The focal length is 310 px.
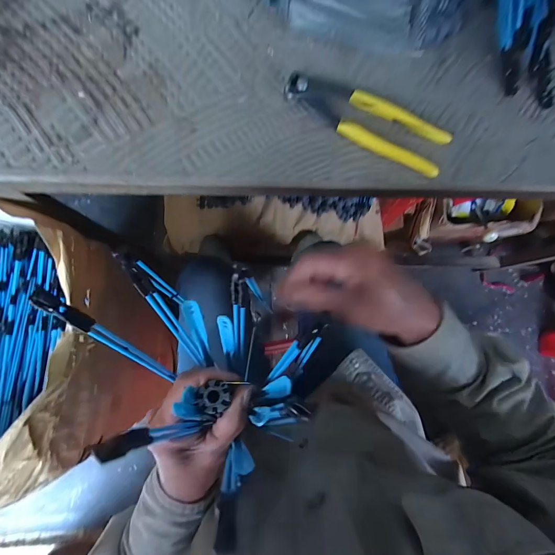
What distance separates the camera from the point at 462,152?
31.6cm

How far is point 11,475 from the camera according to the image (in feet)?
1.08

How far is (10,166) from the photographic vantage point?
270 mm

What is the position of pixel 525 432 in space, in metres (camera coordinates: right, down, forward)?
(0.205, 0.128, 0.255)

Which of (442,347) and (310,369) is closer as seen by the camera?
(442,347)

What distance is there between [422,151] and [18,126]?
0.38 meters

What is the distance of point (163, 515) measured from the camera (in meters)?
0.24

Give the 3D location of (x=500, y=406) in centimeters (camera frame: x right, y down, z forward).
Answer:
(18.3, 10.5, 25.3)

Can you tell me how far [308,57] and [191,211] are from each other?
2.016 ft

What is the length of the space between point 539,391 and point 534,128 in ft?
0.87

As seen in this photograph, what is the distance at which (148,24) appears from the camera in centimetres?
30.1

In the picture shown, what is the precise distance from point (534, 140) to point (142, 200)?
0.91 metres

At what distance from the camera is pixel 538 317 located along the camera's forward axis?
3.465 feet

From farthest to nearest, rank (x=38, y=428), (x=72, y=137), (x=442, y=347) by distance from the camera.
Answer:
(x=38, y=428) → (x=72, y=137) → (x=442, y=347)

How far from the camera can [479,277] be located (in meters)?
1.06

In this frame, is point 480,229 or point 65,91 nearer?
point 65,91

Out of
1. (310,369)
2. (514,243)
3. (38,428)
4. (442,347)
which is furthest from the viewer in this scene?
(514,243)

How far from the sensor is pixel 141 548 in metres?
0.24

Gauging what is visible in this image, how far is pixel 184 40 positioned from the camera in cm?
30.3

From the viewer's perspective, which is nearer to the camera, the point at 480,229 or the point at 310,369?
the point at 310,369

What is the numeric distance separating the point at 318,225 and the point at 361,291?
0.69 metres

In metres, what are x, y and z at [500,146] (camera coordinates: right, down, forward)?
(0.234, -0.137, 0.323)

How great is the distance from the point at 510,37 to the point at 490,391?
0.32 meters
